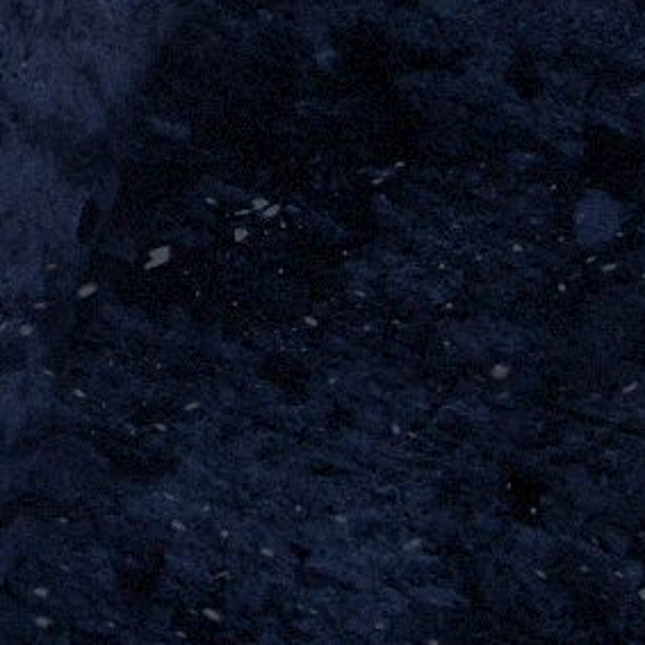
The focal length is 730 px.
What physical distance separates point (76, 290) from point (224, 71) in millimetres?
1093

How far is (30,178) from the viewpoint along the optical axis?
103 inches

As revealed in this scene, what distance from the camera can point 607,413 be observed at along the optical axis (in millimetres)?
2755

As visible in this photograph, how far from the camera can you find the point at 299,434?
10.0 feet

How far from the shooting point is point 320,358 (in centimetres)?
310

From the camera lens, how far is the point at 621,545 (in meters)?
2.56

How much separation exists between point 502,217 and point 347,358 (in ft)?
2.79

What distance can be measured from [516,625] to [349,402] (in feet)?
3.73

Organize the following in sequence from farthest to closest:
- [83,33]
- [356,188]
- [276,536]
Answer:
[356,188], [276,536], [83,33]

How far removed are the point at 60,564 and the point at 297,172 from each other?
76.8 inches

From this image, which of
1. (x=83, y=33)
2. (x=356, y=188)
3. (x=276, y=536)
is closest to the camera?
(x=83, y=33)

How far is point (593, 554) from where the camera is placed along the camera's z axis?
2.62 meters

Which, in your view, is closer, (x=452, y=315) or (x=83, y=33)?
(x=83, y=33)

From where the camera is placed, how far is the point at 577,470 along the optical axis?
2.78m

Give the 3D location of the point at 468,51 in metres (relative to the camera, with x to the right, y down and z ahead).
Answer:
(0.60, -1.04, 3.24)

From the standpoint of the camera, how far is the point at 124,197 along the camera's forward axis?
10.8 feet

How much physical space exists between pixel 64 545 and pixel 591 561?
7.20 ft

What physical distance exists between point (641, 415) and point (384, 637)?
4.47 ft

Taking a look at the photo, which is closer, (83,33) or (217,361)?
(83,33)

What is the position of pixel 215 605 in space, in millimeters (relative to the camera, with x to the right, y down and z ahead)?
(-462, 1218, 2967)

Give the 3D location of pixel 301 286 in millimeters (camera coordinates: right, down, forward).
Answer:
(-81, -122, 3154)

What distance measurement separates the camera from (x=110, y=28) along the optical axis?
292cm
